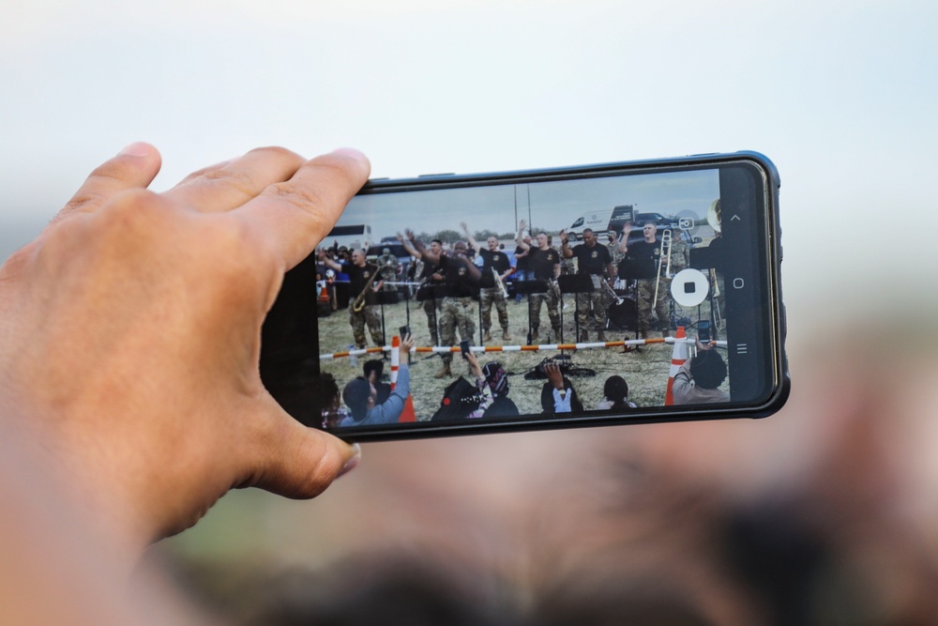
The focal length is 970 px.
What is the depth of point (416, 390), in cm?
29.0
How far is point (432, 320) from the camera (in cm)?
29.2
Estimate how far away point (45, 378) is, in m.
0.200
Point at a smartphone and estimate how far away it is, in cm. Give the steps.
Pixel: (546, 298)
Opposite edges: (264, 332), (779, 272)
Size in pixels = √((779 - 264)² + (332 - 272)²) = 518 px
Actual size ≈ 15.6 cm
Distance = focal length × actual size / size in pixels = 970 × 15.6 / 518 = 29.2 cm
